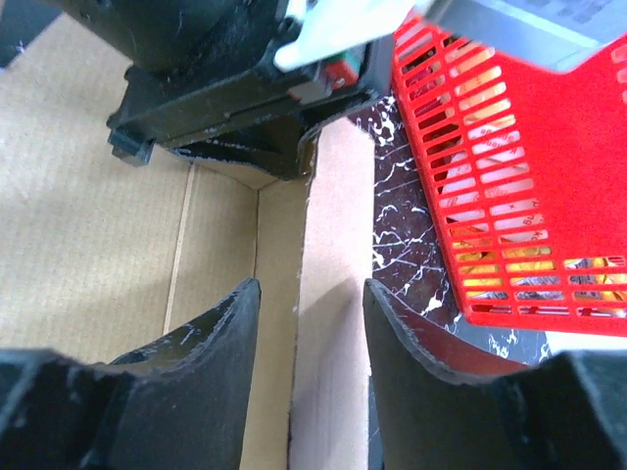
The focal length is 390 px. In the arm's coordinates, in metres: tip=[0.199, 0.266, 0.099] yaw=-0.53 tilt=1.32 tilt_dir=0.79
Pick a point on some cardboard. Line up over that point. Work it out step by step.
Cardboard: at (119, 252)
Spot straight below the gripper: (312, 289)
Offset right in the image ~ -0.049 m
Offset up in the image ~ 0.023 m
Image right, in the arm's axes = (cos(yaw), sin(yaw)) = (cos(-0.53), sin(-0.53)) = (0.863, -0.506)
Image up, in the arm's axes = (-sin(yaw), cos(yaw)) = (0.506, 0.863)
Move = offset right * image right + offset up * image up = -0.049 * (0.863, -0.506) + 0.023 * (0.506, 0.863) = (-0.031, 0.045) m
Target = tip + move = (0.199, 0.266) + (-0.031, 0.045) = (0.168, 0.311) m
Length of the move = sqrt((-0.031)**2 + 0.045**2) = 0.055 m
Lined up before moving (within 0.02 m)? 0.055 >= 0.02, so no
